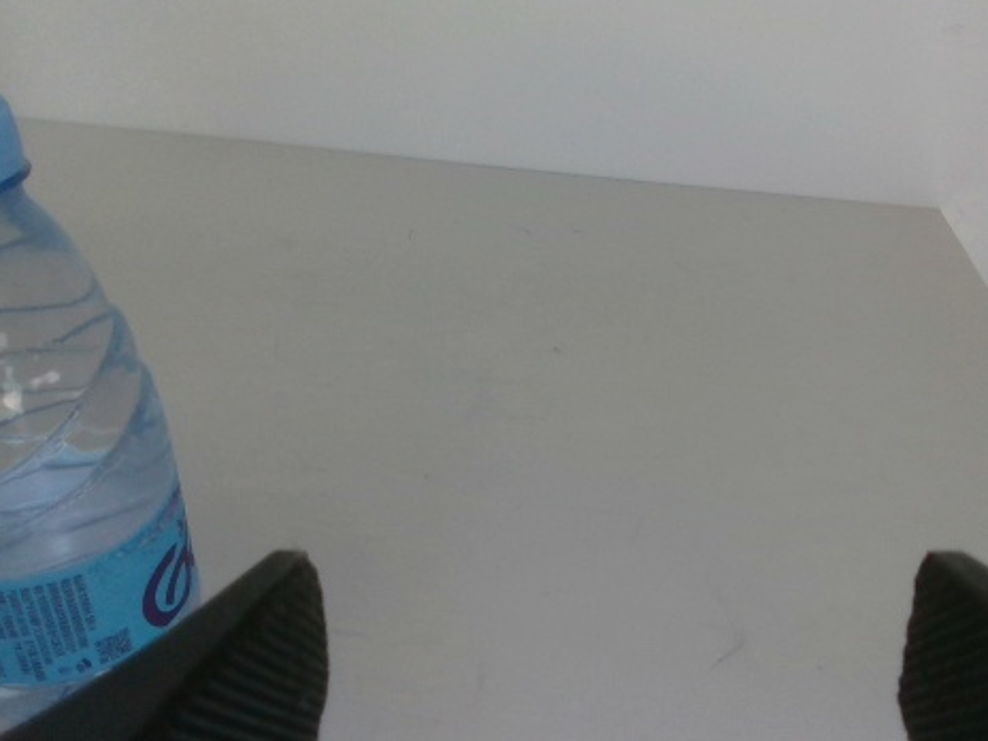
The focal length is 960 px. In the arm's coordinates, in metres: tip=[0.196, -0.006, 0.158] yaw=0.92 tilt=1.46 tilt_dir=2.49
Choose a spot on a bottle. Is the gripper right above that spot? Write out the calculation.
Bottle: pixel (39, 518)
Spot straight below the gripper: below the image
Gap right in the image ≈ -0.121 m
Gap up in the image ≈ 0.083 m
Image right, in the arm's axes = (cos(yaw), sin(yaw)) = (cos(0.92), sin(0.92)) = (0.606, 0.796)
Image up, in the arm's axes = (-sin(yaw), cos(yaw)) = (-0.796, 0.606)
Move = gap right · image right + gap up · image up = -0.121 · (0.606, 0.796) + 0.083 · (-0.796, 0.606) = (-0.139, -0.046) m
New position = tip + move = (0.196, -0.006) + (-0.139, -0.046) = (0.057, -0.052) m
Distance to move = √((-0.139)² + (-0.046)²) = 0.146 m
Lined up (within 0.02 m)? 0.146 ≥ 0.02, so no
